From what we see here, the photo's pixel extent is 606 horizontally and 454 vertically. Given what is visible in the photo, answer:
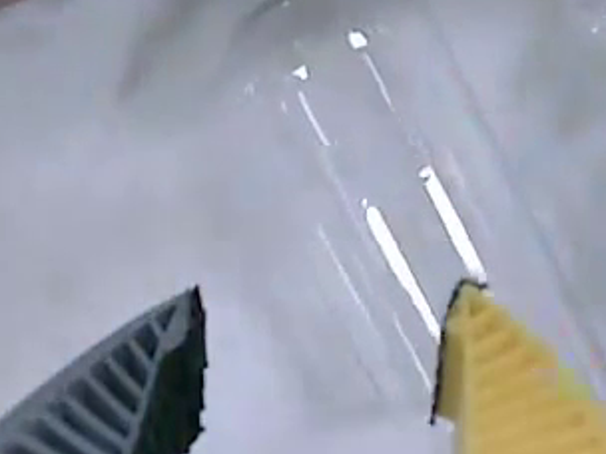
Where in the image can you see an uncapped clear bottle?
[369, 158]

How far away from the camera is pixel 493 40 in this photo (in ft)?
0.608

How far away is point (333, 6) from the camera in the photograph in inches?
7.24

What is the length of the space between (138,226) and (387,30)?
66mm

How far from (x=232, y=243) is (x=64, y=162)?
3.9 cm

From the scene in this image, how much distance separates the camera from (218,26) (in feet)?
0.604

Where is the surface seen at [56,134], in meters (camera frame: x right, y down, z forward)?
(-0.052, -0.019, 0.187)

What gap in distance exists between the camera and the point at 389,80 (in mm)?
186

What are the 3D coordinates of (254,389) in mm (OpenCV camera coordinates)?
(-11, 35, 195)

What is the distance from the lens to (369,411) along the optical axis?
196 millimetres

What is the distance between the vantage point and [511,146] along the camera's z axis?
0.619 feet

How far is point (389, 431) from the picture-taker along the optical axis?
0.646 feet

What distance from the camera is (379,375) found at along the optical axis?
7.68 inches

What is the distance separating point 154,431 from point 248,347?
89 mm

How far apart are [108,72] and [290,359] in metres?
0.072
